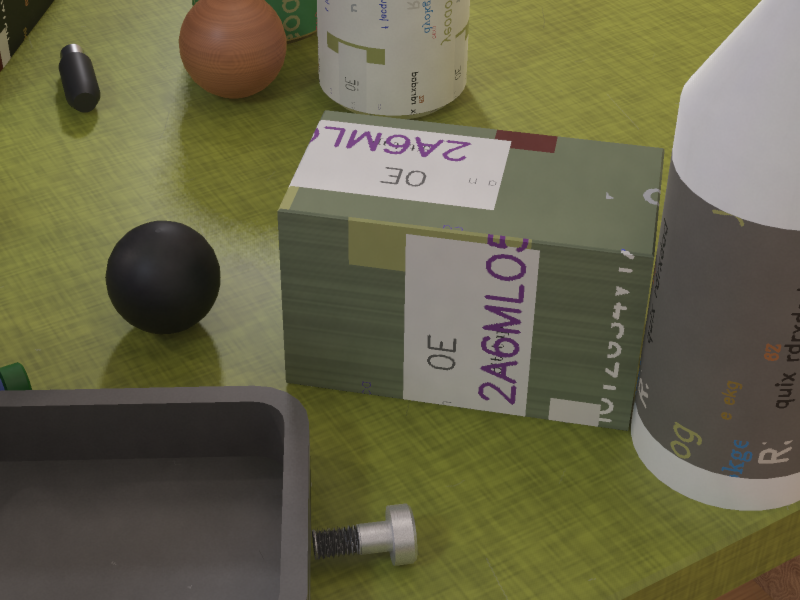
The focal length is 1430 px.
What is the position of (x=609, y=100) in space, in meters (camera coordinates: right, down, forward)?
(0.101, -0.096, 0.689)

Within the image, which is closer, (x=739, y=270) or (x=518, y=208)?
(x=739, y=270)

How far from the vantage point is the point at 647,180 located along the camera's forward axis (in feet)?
1.616

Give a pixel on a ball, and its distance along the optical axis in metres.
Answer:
(232, 46), 0.651 metres

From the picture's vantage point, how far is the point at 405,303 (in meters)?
0.490

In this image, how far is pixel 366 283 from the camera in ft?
1.601

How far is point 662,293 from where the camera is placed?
1.489 ft

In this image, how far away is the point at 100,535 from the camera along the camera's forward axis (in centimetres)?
46.1

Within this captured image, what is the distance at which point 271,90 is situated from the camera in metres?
0.692

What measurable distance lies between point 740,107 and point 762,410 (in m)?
0.102

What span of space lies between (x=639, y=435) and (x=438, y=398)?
2.86 inches

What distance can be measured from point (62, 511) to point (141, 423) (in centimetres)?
3.8

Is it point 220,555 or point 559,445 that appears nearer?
point 220,555

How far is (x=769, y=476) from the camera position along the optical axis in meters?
0.467

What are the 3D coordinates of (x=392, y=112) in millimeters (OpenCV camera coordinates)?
(-3, -87, 663)

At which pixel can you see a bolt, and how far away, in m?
(372, 537), 0.448 m

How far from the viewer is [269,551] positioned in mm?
456

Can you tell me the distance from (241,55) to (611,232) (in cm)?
25.0

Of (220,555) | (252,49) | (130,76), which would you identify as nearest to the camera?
(220,555)
